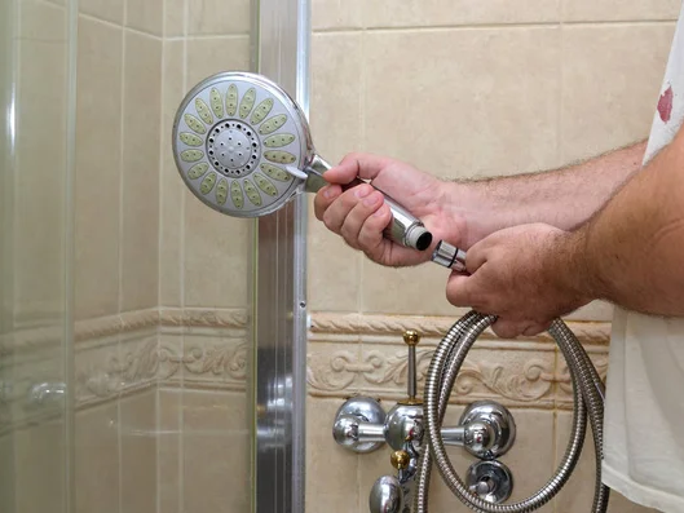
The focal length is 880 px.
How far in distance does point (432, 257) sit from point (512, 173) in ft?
1.06

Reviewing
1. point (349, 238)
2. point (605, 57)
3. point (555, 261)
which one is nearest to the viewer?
point (555, 261)

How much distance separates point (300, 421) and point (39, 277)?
0.60m

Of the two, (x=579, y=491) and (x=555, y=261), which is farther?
(x=579, y=491)

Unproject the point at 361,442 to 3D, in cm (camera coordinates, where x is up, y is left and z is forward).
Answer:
(-25, -3, 116)

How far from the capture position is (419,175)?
1.01m

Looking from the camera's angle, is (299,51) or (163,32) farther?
(299,51)

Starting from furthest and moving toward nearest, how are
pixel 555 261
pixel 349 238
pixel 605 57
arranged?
pixel 605 57 → pixel 349 238 → pixel 555 261

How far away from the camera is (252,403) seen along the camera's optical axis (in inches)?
43.0

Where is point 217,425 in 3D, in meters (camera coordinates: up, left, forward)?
(-0.18, 0.13, 0.96)

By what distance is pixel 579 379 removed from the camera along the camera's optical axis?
3.15 feet

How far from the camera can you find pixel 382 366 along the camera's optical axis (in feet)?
3.84

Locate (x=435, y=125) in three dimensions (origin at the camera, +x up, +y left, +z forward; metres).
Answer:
(0.17, -0.12, 1.16)

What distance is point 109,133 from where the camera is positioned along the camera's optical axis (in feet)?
2.35

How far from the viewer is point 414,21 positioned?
116 cm

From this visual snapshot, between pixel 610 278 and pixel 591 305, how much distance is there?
47 centimetres

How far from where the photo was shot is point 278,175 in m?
0.81

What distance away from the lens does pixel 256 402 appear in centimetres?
110

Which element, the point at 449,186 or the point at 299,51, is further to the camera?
the point at 299,51

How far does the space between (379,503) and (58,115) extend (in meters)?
0.65

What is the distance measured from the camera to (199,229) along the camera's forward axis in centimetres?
87

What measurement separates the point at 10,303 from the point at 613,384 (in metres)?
0.52

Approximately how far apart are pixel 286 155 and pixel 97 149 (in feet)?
0.59
